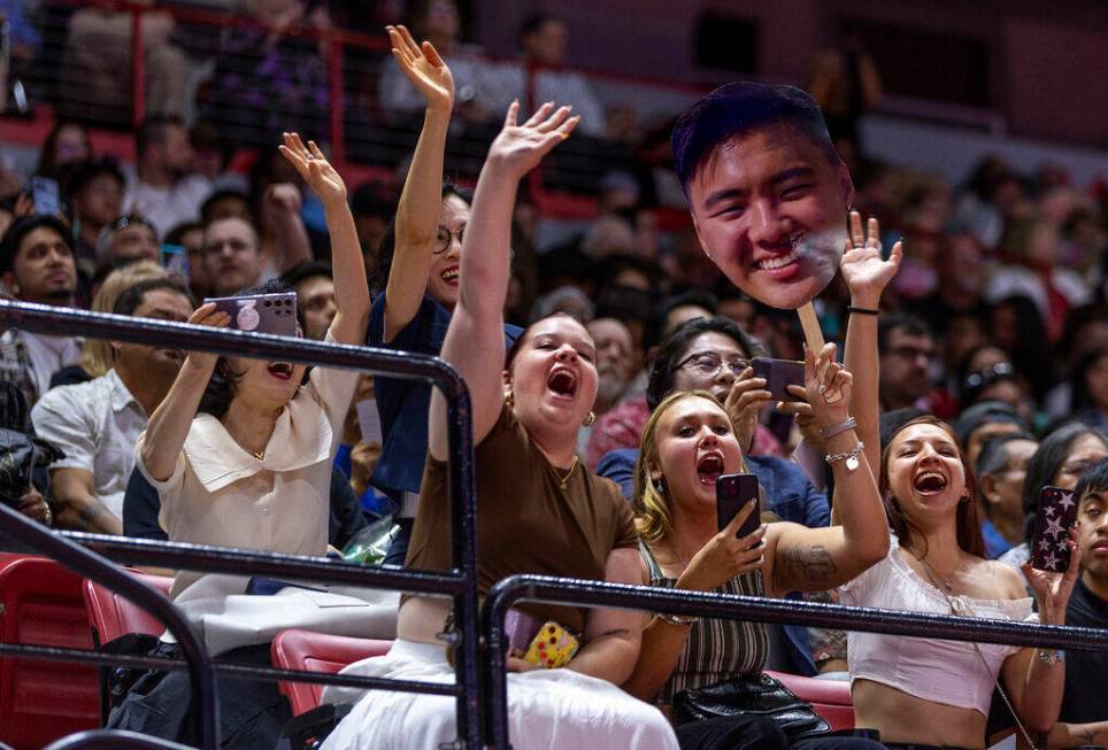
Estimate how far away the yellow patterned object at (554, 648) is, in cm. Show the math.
Edge pixels: (565, 628), (538, 667)
True size ≈ 8.6 cm
Size in the image = sqrt((565 - 538)^2 + (667 - 628)^2) = 47 px
Focal length ≈ 3560 px
Distance = focal length * true size / size in the image = 3560 * 8.6 / 47 = 651.4 cm
